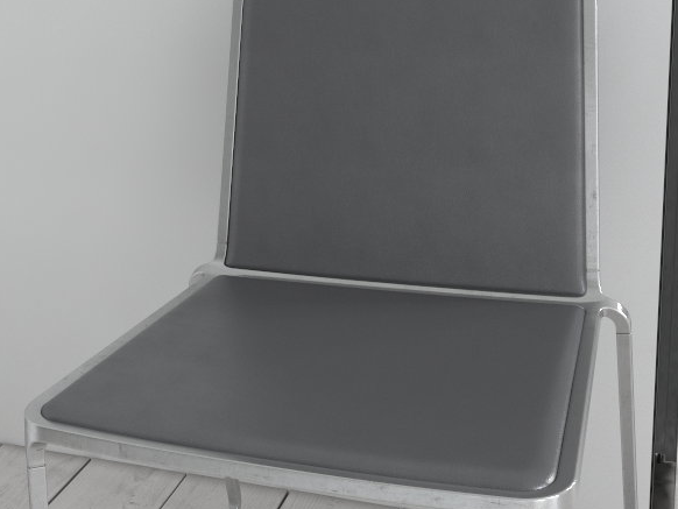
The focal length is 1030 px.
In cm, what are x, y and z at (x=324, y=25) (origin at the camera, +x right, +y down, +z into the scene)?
(-2, -27, 118)

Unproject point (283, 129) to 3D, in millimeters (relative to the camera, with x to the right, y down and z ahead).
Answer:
(-66, -148, 1214)

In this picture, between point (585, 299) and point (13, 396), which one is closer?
point (585, 299)

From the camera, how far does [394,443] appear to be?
2.78 ft

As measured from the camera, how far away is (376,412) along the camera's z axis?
0.90 metres

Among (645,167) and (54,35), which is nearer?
(645,167)

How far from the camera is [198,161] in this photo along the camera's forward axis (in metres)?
1.45

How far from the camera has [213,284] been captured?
47.5 inches

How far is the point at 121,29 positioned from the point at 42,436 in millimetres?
699

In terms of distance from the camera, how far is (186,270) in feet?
4.99

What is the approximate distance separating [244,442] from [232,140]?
0.49 m

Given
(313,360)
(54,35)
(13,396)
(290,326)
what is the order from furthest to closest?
1. (13,396)
2. (54,35)
3. (290,326)
4. (313,360)

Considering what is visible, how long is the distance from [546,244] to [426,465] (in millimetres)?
397

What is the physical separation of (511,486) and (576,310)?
356 mm

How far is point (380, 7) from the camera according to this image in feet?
3.80

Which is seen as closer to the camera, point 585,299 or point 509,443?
point 509,443

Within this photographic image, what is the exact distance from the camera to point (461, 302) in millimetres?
1135

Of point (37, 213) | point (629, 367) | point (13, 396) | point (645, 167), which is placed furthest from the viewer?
point (13, 396)

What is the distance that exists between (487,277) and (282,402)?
1.11 ft

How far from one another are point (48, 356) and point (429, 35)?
870mm

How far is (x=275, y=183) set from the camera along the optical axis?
4.02 feet

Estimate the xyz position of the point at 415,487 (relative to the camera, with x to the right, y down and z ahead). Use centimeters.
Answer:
(6, 17, 79)

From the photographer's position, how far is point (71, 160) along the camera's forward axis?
151 centimetres
